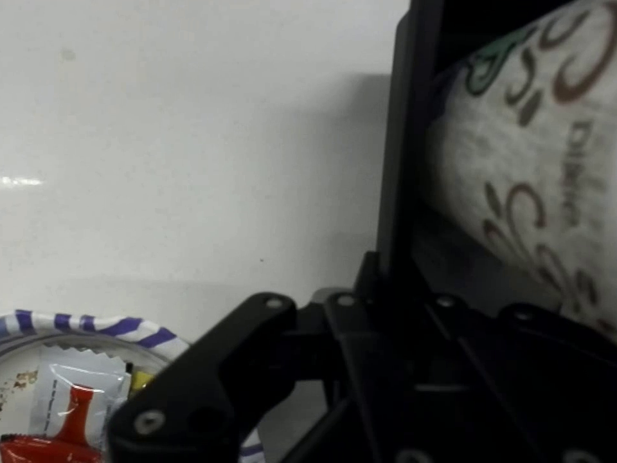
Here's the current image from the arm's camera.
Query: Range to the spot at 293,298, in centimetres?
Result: 20.7 cm
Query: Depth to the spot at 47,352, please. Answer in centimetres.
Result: 18.5 cm
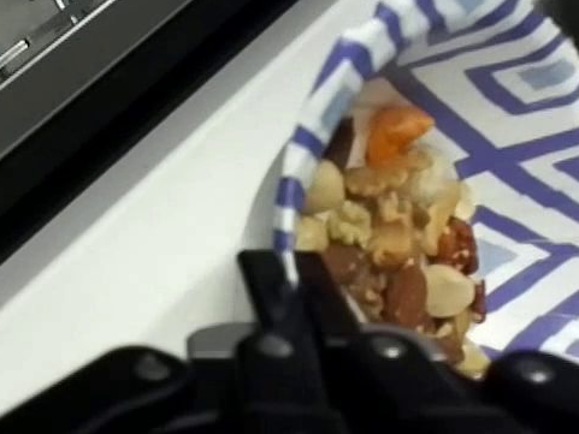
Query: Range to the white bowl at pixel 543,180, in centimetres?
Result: 22.6 cm
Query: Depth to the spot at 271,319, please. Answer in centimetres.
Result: 14.0 cm
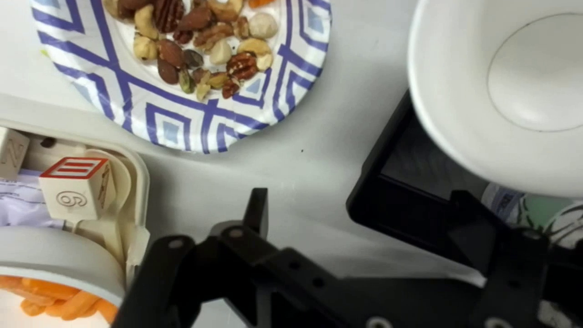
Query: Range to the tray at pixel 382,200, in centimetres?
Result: 22.1 cm
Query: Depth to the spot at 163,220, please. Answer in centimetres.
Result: 26.1 cm
